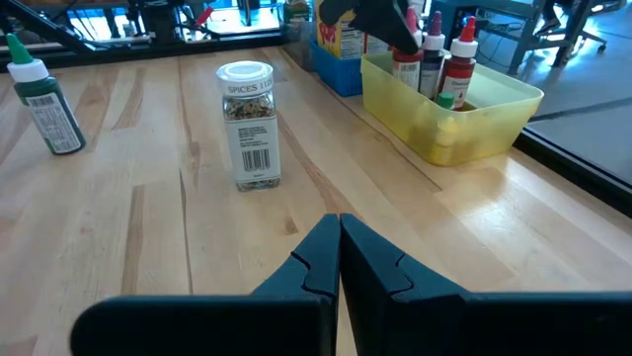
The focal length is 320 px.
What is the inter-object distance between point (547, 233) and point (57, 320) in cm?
36.1

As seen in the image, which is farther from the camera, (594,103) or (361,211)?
(594,103)

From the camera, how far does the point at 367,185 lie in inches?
12.22

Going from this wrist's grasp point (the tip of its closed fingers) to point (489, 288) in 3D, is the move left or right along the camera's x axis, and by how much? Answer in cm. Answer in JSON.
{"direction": "right", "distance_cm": 11.1}

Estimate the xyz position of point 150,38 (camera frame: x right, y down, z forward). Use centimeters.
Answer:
(-31.5, -26.9, 61.5)

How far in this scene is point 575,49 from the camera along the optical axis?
3.19 meters

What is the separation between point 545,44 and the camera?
2.71 meters

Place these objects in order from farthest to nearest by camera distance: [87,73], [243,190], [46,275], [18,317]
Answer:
[87,73]
[243,190]
[46,275]
[18,317]

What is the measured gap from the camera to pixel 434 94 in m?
0.41

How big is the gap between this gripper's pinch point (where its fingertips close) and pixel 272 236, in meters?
0.16

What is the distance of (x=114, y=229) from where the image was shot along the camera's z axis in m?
0.26

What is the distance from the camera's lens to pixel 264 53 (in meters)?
0.64

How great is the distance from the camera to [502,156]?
350 millimetres

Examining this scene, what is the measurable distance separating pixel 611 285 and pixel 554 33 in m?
3.40

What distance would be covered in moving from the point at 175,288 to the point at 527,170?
1.133 ft

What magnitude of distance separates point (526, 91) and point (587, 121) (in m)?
2.42

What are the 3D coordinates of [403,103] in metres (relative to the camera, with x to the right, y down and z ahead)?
(0.097, -0.081, 0.350)

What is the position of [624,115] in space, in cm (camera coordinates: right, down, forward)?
(213.4, -43.2, 219.2)

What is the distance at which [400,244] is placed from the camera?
0.827 feet

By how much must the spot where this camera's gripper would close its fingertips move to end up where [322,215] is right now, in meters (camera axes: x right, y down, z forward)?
(-0.004, 0.013, 0.169)

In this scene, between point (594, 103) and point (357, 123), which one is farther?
point (594, 103)

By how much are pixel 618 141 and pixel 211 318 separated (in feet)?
8.69

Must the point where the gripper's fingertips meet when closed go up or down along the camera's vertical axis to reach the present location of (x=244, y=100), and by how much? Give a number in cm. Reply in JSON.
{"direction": "up", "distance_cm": 7.9}

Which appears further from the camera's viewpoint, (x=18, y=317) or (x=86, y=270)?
(x=86, y=270)

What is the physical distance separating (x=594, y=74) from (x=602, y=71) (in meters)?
0.12

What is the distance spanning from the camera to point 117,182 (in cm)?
31.3

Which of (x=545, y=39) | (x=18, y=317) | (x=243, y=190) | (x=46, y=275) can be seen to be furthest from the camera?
(x=545, y=39)
